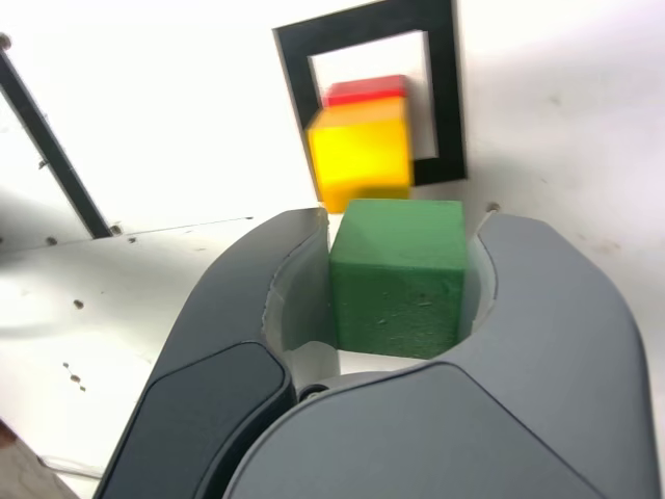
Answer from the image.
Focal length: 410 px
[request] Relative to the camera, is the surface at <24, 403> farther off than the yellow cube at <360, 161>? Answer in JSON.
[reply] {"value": true}
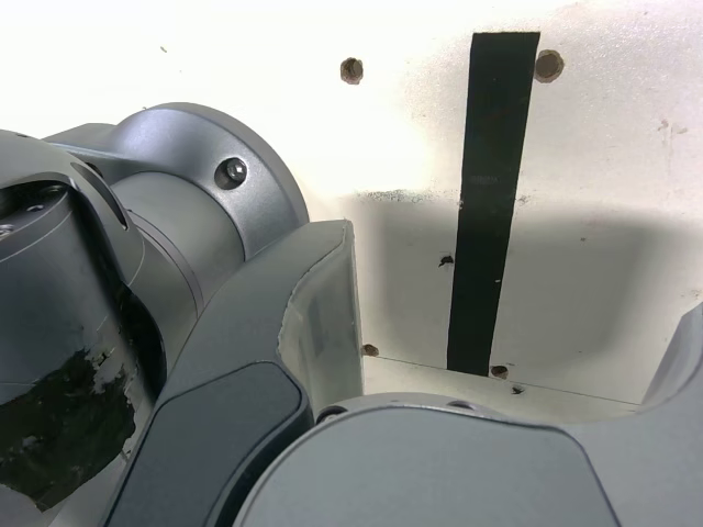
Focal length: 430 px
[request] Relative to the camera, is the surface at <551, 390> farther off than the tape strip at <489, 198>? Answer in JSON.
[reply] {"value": true}
